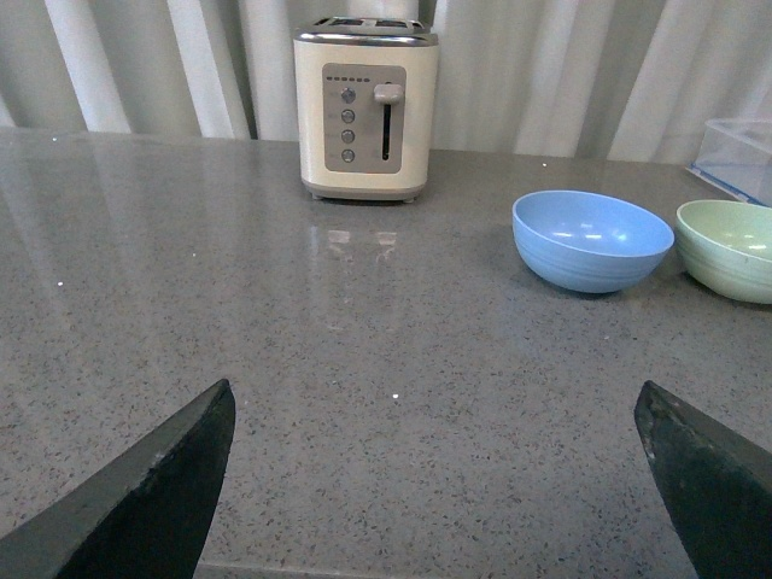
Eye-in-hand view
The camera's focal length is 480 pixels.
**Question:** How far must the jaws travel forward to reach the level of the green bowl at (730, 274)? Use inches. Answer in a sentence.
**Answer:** Only counting the approach direction, the green bowl at (730, 274) is forward of the fingertip plane by 10.5 inches.

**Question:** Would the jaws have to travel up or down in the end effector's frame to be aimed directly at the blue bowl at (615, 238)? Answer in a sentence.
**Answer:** In the gripper's frame, pointing straight at the blue bowl at (615, 238) requires the gripper to move down.

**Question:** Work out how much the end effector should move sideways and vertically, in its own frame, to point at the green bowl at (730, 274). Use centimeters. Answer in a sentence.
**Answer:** The alignment correction needed for the green bowl at (730, 274) in gripper coordinates is 27.3 centimeters to the right and 10.9 centimeters down.

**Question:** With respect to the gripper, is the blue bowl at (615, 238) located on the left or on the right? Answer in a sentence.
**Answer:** In this image, the blue bowl at (615, 238) sits on the gripper's right.

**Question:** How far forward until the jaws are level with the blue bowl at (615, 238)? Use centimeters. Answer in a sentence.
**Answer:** Only counting the approach direction, the blue bowl at (615, 238) is forward of the fingertip plane by 34.1 centimeters.

